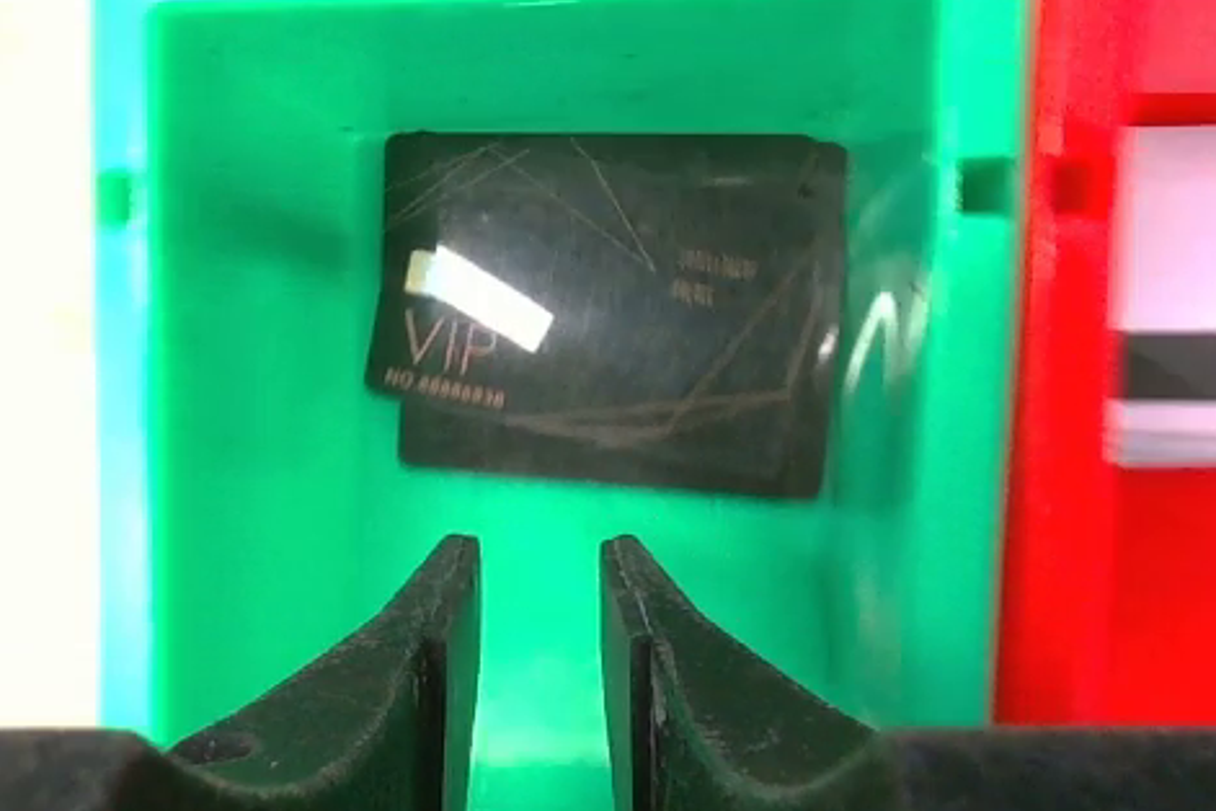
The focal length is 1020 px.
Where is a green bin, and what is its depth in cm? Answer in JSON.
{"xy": [262, 60], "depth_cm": 14.6}
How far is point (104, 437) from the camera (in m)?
0.135
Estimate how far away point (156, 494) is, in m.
0.136
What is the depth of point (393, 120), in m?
0.186
